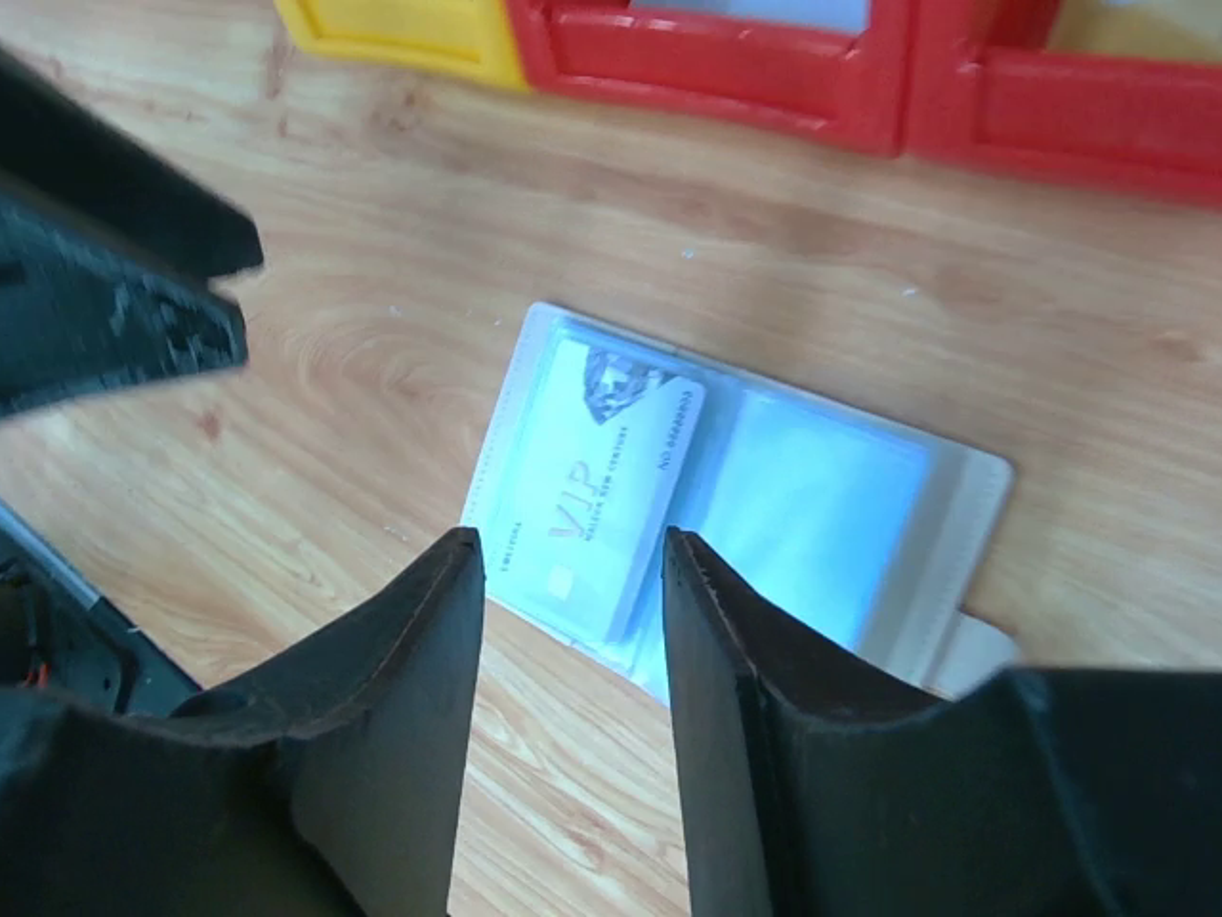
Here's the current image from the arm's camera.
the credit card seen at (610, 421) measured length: 91 mm
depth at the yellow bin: 267 mm
